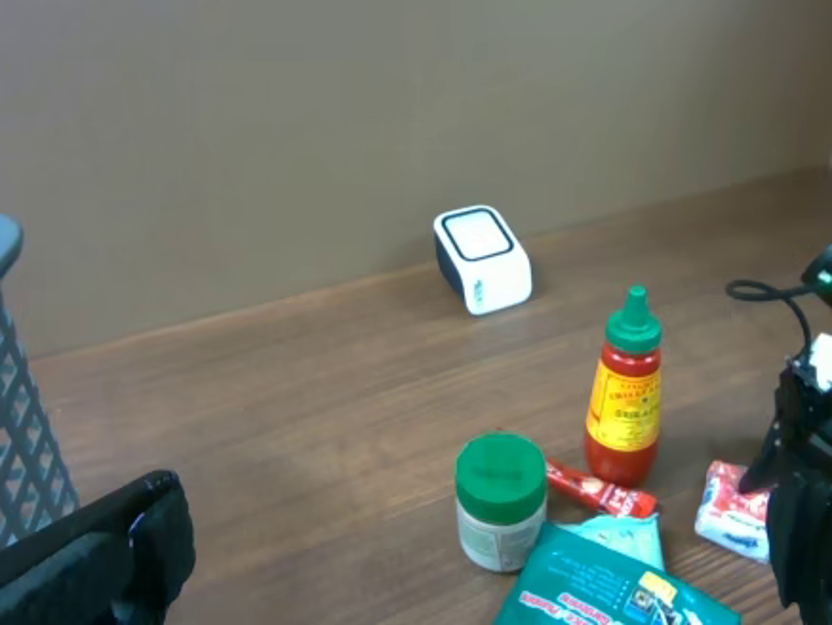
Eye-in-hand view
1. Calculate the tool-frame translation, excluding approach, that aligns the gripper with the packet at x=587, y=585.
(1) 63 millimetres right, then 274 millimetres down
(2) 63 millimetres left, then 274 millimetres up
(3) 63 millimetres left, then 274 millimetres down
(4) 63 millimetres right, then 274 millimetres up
(1) 63 millimetres right, then 274 millimetres down
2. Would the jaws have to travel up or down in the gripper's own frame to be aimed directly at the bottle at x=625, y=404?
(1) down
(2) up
(1) down
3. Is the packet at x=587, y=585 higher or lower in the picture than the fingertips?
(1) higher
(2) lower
(2) lower
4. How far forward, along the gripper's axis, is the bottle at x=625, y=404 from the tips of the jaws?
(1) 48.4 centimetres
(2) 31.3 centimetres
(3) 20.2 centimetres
(2) 31.3 centimetres
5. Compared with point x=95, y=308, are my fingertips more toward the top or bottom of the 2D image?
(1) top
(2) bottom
(2) bottom
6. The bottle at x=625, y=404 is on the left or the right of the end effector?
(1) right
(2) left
(1) right
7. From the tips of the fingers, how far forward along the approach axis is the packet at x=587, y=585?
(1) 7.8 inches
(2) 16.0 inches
(1) 7.8 inches
